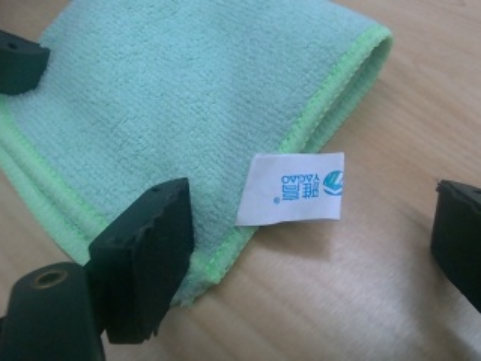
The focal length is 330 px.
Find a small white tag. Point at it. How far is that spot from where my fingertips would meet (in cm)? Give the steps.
Where the fingertips would meet: pixel (310, 199), depth: about 11.2 cm
Small white tag: pixel (293, 191), depth: about 10.4 cm
Ahead = object depth - fingertip depth = 10.4 - 11.2 = -0.8 cm
Right of the fingertips: about -0.6 cm
Down from the fingertips: about -0.3 cm
Total distance = sqrt(ahead^2 + right^2 + down^2) = sqrt((-0.8)^2 + (-0.6)^2 + (-0.3)^2) = 1.0 cm
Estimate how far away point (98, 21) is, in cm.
13.1
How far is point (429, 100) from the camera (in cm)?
13.1
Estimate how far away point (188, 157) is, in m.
0.098
